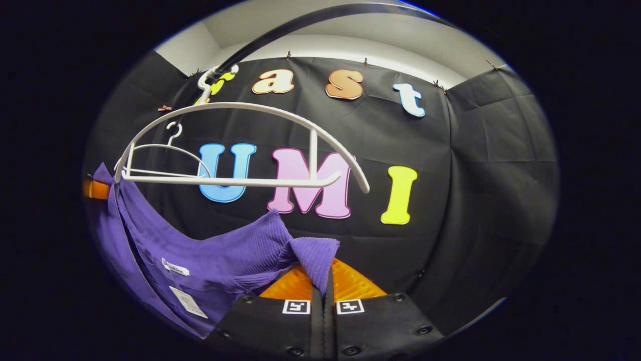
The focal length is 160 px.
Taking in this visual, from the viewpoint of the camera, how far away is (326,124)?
0.660 metres

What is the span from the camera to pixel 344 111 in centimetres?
66.7

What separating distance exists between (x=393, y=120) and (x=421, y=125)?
0.586ft

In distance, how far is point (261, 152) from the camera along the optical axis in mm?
637

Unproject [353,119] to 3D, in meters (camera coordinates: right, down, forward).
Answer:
(0.146, -0.338, 0.666)

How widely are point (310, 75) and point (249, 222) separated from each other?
2.902ft

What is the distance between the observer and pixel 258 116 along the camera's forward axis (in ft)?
2.115

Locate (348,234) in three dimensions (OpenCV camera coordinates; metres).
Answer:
(0.113, 0.239, 0.634)

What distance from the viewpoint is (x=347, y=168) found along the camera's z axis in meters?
0.644

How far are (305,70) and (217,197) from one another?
87.3cm

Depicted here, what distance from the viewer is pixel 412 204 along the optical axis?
65.8 centimetres

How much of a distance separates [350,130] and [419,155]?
1.210 feet

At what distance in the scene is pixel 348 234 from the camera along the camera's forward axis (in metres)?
0.634

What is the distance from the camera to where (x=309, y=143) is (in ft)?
2.130
